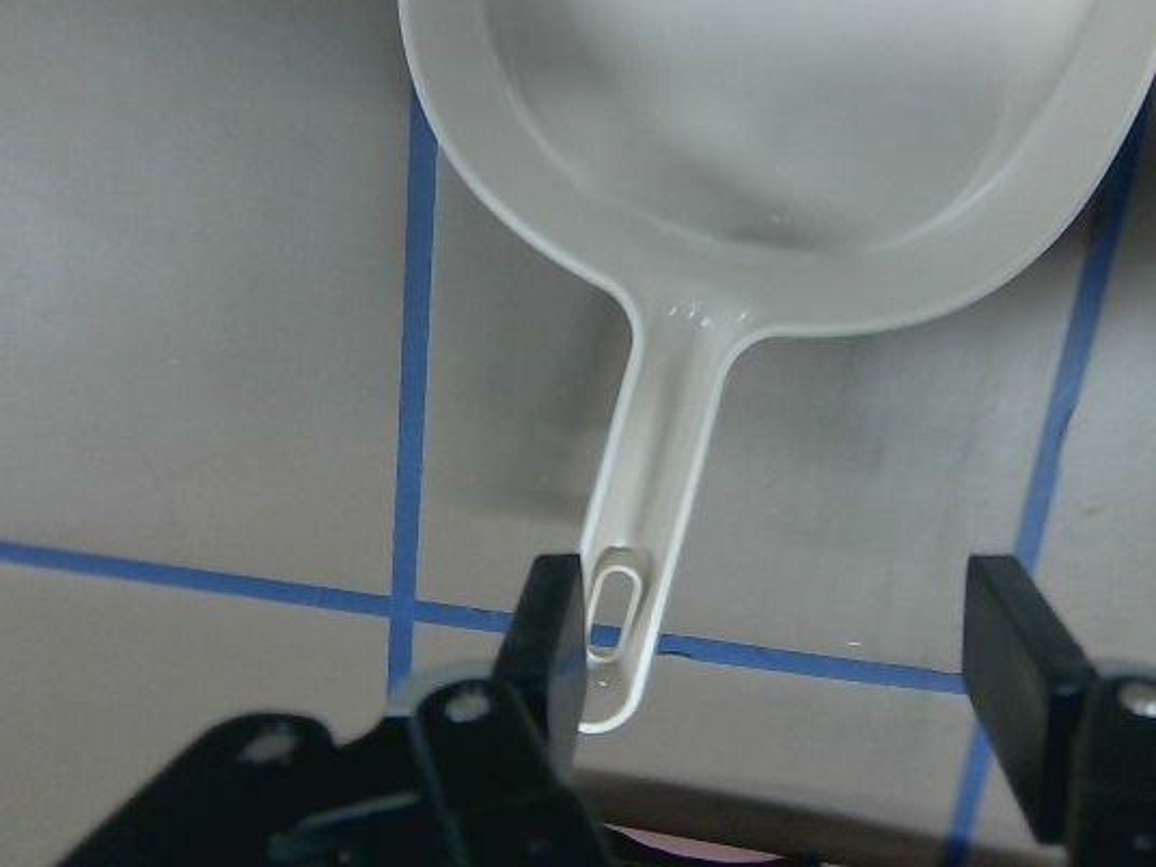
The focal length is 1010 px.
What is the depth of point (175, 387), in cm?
37.6
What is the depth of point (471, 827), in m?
0.080
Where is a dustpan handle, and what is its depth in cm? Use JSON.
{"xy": [686, 343], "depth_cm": 29.8}
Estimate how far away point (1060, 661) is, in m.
0.117
